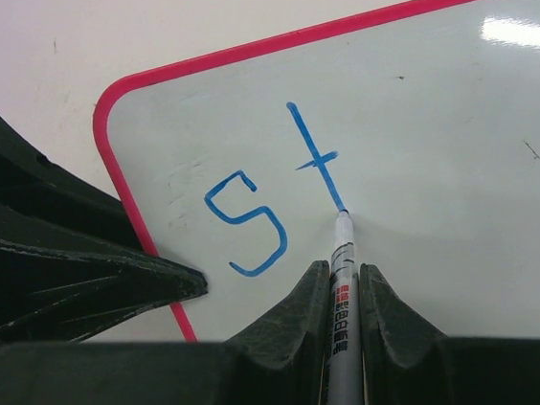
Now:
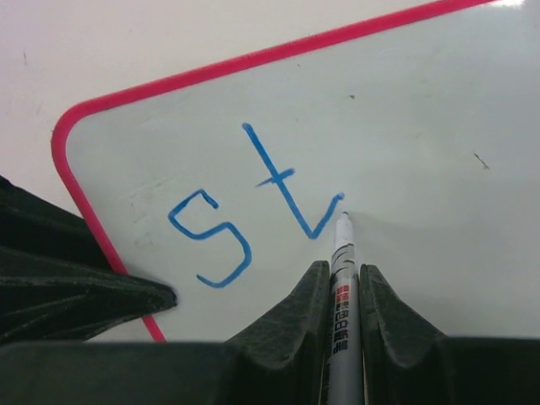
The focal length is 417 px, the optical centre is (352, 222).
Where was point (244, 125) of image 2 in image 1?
[289, 105]
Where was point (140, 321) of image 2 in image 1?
[168, 308]
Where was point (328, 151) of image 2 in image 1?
[374, 135]
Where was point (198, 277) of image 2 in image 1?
[231, 263]
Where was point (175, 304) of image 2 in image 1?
[206, 292]
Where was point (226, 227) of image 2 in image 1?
[263, 212]
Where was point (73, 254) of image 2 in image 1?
[106, 233]
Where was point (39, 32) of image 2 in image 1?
[70, 22]
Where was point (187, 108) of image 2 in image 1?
[231, 85]
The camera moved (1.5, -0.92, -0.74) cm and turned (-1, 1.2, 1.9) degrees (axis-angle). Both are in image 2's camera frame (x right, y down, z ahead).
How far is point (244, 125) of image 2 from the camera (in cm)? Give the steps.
Match in image 1: (289, 105)
Lens distortion: small
Without the rotation = (289, 105) rotated by (1, -1.2, -1.9) degrees = (276, 99)
Parallax in x = 276 - 244 = 32 px
Pixels from centre = 276 - 352 = -76 px
Depth = (focal length * move right - pixels from centre * move ahead) / parallax = (417 * 1.5 - (-76) * (-0.74)) / 32 = (625.5 - 56.24) / 32 = 569.26 / 32 = 17.8 cm
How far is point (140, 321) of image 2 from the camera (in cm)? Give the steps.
Match in image 1: (168, 308)
Lens distortion: small
Without the rotation = (168, 308) rotated by (1, -1.2, -1.9) degrees = (161, 307)
Parallax in x = 161 - 140 = 21 px
Pixels from centre = 161 - 352 = -191 px
Depth = (focal length * move right - pixels from centre * move ahead) / parallax = (417 * 1.5 - (-191) * (-0.74)) / 21 = (625.5 - 141.34) / 21 = 484.16 / 21 = 23.1 cm
